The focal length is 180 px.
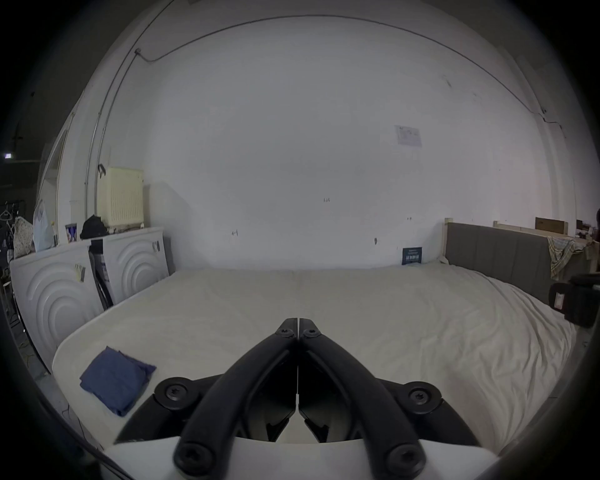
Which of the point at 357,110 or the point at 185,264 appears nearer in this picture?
the point at 357,110

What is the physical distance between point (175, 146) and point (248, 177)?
784 mm

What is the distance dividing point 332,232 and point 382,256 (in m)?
0.40

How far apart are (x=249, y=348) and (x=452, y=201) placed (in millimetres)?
1653

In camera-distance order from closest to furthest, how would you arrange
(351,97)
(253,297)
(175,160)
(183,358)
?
1. (183,358)
2. (253,297)
3. (351,97)
4. (175,160)

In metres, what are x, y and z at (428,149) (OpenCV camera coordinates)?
(1.007, -0.716, 1.037)

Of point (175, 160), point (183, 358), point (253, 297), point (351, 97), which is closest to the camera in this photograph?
point (183, 358)

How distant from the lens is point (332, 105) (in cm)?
103.6

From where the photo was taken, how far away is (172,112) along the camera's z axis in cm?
106.9

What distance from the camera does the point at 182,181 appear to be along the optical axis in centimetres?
117.1

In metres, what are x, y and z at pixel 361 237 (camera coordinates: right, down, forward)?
(0.416, -0.023, 1.169)

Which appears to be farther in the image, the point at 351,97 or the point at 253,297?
the point at 351,97

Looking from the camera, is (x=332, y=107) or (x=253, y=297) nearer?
(x=253, y=297)

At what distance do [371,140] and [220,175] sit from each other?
111.0 cm

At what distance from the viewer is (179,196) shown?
119.1cm

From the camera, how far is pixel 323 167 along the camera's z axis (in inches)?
43.90

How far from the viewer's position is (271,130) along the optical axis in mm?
1089

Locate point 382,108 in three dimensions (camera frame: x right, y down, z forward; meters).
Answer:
(0.627, -1.010, 1.012)

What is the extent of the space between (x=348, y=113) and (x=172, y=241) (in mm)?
1711

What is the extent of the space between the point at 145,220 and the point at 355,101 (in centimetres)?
204.9

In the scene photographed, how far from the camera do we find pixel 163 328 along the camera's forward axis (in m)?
0.45

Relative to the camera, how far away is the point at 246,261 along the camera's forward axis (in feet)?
4.04

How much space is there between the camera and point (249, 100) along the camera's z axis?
3.446ft
